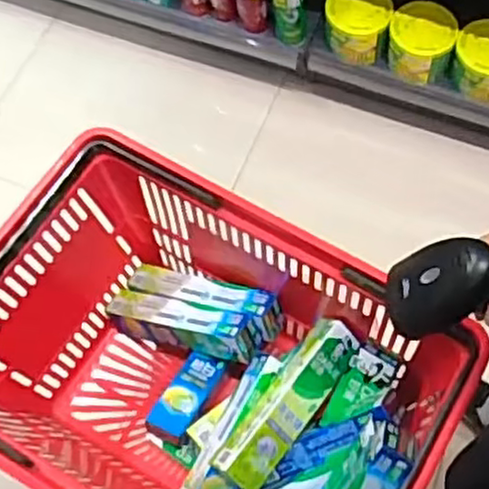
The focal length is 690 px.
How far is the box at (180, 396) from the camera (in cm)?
79.8
